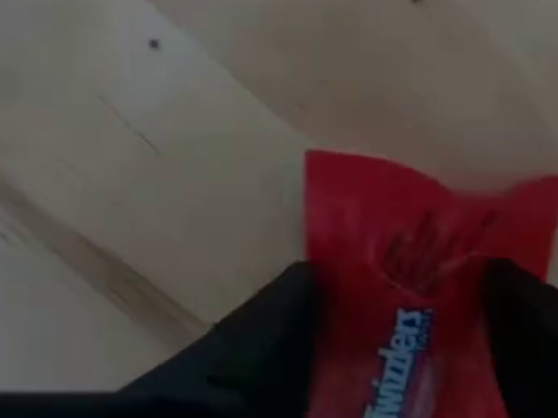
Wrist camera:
what's the side-to-side gap from the fingers to the red packet at <351, 301>
Give it in cm.
=> Left: 0.8 centimetres
Give the depth of the red packet at <351, 301> relative to the camera. Give it in cm.
=> ~9.9 centimetres
